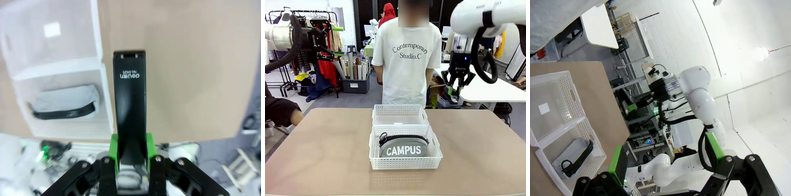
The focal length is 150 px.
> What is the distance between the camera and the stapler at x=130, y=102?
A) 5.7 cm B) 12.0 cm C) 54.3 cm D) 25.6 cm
B) 12.0 cm
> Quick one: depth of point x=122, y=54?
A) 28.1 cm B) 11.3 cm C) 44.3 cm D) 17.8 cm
B) 11.3 cm
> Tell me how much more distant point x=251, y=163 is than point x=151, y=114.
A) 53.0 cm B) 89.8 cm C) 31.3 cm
B) 89.8 cm
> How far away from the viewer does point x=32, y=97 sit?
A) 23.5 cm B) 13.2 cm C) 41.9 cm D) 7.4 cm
C) 41.9 cm
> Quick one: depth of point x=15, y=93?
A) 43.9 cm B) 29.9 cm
A) 43.9 cm
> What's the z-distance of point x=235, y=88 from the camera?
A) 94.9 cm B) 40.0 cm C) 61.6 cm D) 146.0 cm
B) 40.0 cm
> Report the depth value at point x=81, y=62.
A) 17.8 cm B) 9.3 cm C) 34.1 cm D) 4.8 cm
C) 34.1 cm
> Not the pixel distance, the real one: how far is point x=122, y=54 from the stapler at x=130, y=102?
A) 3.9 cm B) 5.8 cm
A) 3.9 cm
